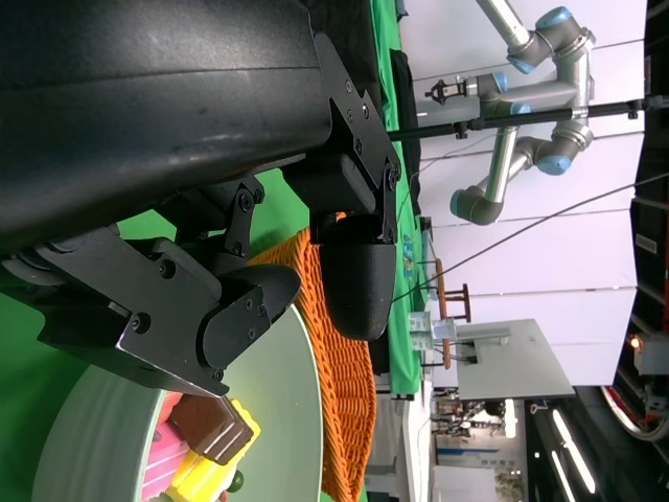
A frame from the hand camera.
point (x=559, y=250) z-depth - 202 cm
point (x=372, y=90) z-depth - 92 cm
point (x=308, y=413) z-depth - 33 cm
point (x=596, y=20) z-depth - 168 cm
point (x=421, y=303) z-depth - 137 cm
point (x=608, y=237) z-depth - 198 cm
